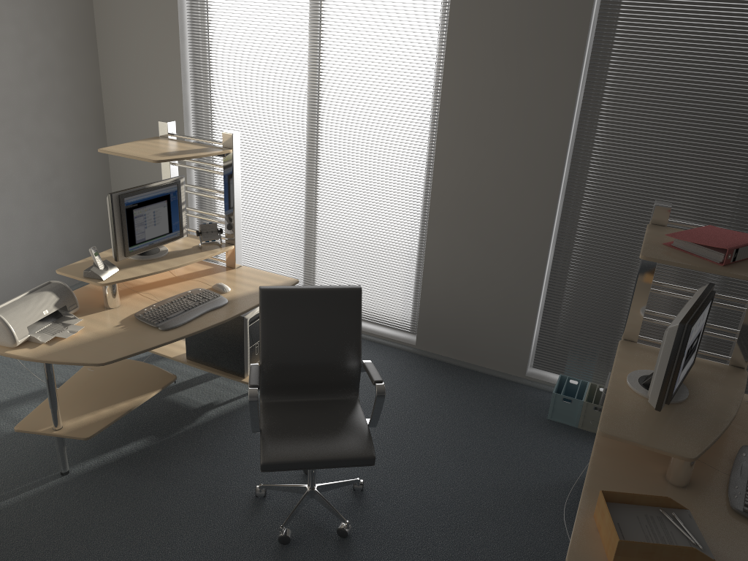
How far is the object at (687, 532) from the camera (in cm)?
208.3
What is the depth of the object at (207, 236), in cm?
387.8
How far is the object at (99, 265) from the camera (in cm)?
339.6
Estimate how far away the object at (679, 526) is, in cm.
209.8
